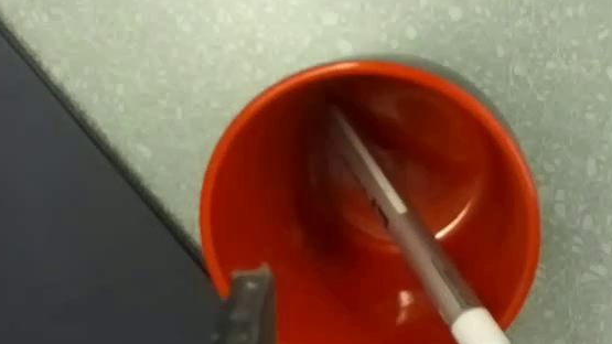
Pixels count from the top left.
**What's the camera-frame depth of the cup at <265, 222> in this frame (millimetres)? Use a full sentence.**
Seen from the camera, the cup at <265, 222> lies at a depth of 246 millimetres.

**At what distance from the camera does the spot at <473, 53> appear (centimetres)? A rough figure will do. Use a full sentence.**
The spot at <473, 53> is at a depth of 28 centimetres.

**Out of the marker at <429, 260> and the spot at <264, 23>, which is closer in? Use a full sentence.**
Looking at the marker at <429, 260> and the spot at <264, 23>, the camera sits closer to the marker at <429, 260>.

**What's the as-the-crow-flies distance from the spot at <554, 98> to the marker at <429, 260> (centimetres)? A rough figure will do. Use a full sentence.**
Going straight from the spot at <554, 98> to the marker at <429, 260> covers 9 centimetres.

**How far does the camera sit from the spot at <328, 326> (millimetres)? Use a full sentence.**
In camera coordinates, the spot at <328, 326> has a depth of 234 millimetres.

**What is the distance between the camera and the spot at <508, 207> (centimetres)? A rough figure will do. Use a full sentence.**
The spot at <508, 207> sits 23 centimetres from the camera.

